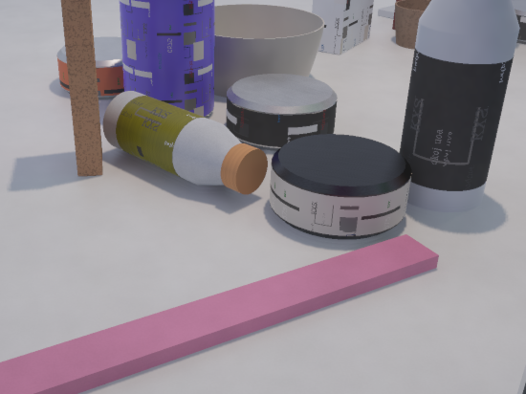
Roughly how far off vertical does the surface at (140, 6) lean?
Approx. 0°
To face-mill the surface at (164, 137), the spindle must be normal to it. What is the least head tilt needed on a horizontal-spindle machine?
Approx. 30°
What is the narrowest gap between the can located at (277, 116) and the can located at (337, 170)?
Approx. 45mm
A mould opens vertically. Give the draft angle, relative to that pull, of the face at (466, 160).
Approx. 0°
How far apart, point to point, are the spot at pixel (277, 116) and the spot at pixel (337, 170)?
Approx. 107mm
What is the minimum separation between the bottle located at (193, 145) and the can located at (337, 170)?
Approx. 4mm
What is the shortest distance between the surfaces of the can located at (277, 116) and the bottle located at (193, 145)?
Approx. 41mm
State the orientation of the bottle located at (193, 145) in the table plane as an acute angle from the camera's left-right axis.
Approx. 41°
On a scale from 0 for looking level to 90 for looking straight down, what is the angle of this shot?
Approx. 27°
